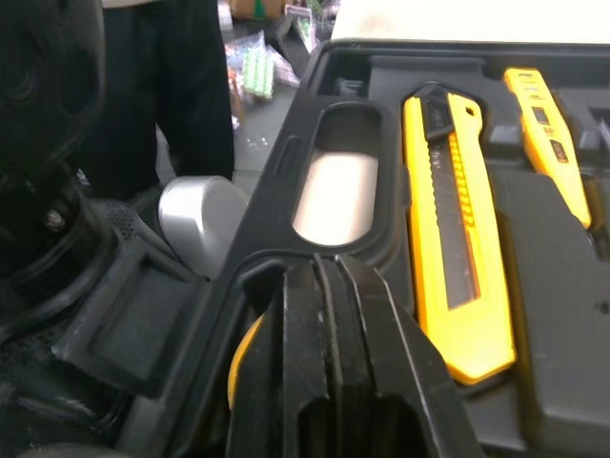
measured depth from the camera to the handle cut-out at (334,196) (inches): 5.7
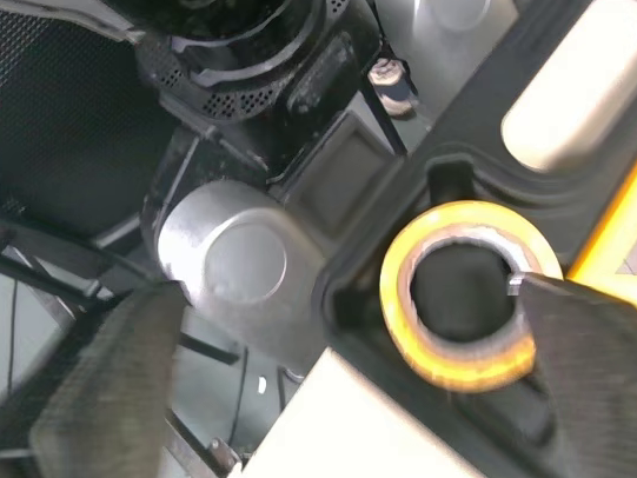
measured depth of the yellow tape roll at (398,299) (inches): 5.2
